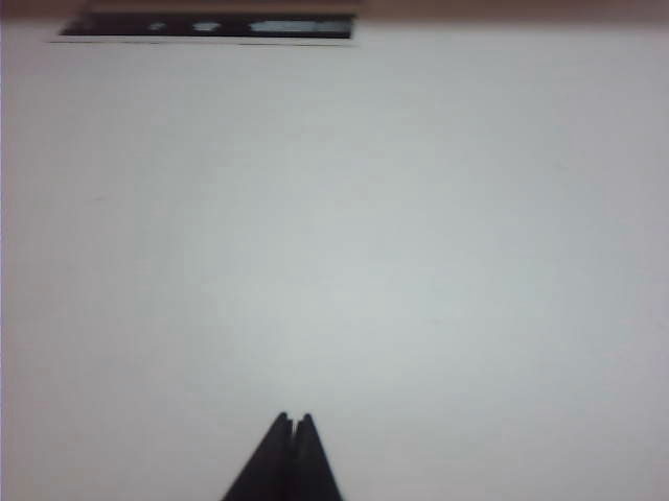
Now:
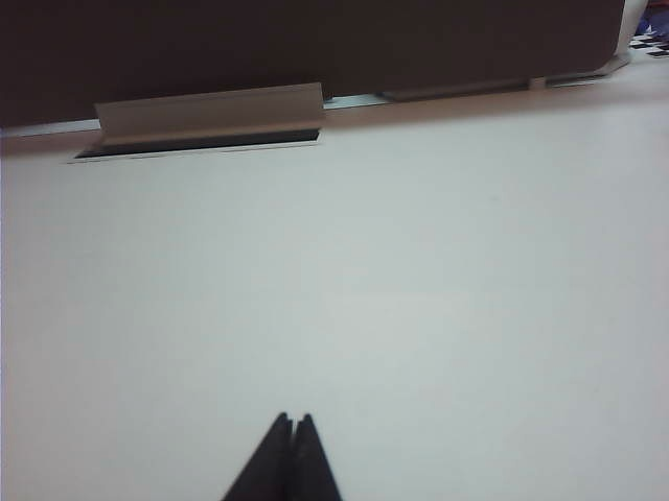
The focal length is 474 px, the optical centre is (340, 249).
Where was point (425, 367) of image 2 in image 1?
[485, 405]
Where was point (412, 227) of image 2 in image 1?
[468, 197]
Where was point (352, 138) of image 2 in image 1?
[394, 38]
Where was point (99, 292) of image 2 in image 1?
[122, 256]
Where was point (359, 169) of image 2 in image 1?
[403, 95]
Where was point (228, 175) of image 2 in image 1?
[248, 86]
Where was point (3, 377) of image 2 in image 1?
[36, 366]
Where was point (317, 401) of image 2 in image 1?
[372, 435]
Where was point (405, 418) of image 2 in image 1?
[464, 467]
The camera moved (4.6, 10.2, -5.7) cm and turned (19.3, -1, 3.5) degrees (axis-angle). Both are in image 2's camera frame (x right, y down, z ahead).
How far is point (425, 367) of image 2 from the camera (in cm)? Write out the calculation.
Match in image 1: (485, 405)
Lens distortion: small
Corrected for the turn = (485, 405) rotated by (-19.3, 1, -3.5) degrees = (540, 602)
Parallax in y = 602 − 367 = 235 px
Pixels from centre = 602 − 249 = 353 px
Depth = (focal length × move down − pixels from centre × move ahead) ÷ parallax = (474 × 10.2 − 353 × (-5.7)) ÷ 235 = (4834.8 − (-2012.1)) ÷ 235 = 6846.9 ÷ 235 = 29.1 cm
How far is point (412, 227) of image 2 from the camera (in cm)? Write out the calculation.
Match in image 1: (468, 197)
Lens distortion: small
Corrected for the turn = (468, 197) rotated by (-19.3, 1, -3.5) degrees = (481, 351)
Parallax in y = 351 − 227 = 124 px
Pixels from centre = 351 − 249 = 102 px
Depth = (focal length × move down − pixels from centre × move ahead) ÷ parallax = (474 × 10.2 − 102 × (-5.7)) ÷ 124 = (4834.8 − (-581.4)) ÷ 124 = 5416.2 ÷ 124 = 43.7 cm
